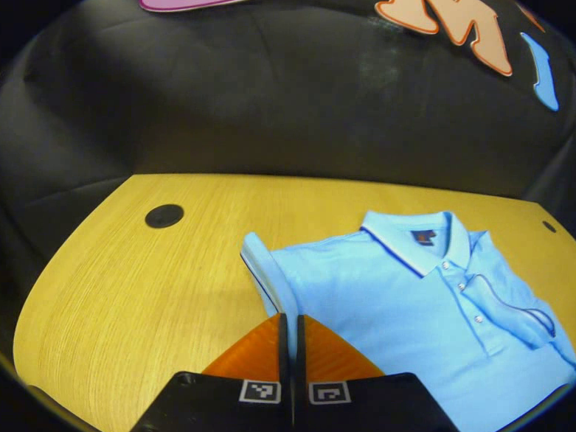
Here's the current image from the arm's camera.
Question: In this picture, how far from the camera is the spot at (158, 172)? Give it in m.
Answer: approximately 0.365 m

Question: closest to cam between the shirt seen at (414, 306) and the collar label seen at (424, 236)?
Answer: the shirt

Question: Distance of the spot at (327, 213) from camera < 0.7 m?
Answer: yes

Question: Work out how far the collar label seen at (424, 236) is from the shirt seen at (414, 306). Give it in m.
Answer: approximately 0.127 m

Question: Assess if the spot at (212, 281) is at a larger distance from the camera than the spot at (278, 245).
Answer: no

